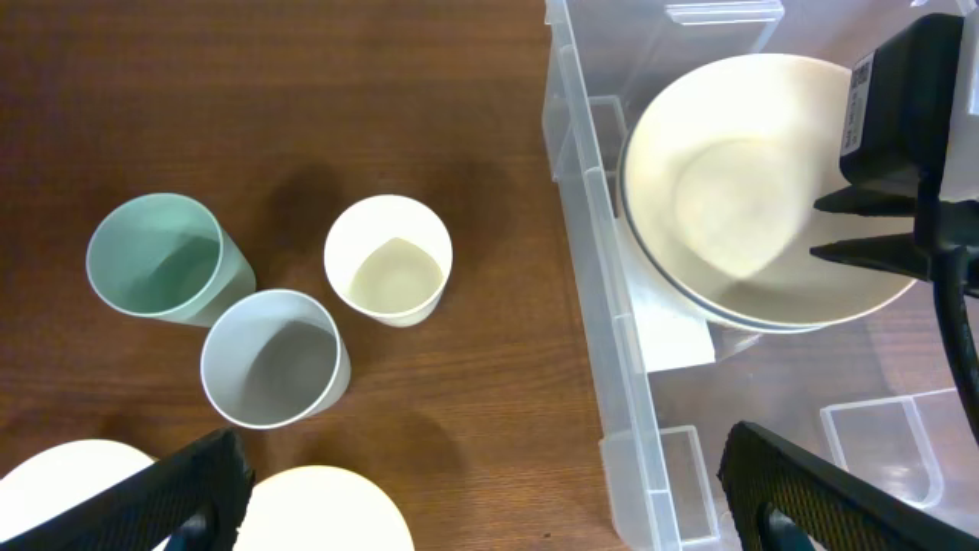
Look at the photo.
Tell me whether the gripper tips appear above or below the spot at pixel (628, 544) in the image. above
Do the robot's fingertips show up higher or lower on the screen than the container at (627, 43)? lower
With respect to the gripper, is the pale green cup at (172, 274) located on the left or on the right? left
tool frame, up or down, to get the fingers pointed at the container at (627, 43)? up
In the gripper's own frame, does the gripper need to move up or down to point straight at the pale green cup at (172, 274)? down
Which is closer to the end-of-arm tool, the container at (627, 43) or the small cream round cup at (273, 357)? small cream round cup
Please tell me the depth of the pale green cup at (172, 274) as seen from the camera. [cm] 35.1
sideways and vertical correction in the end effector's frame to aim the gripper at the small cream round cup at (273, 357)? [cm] left 15.2 / down 13.0
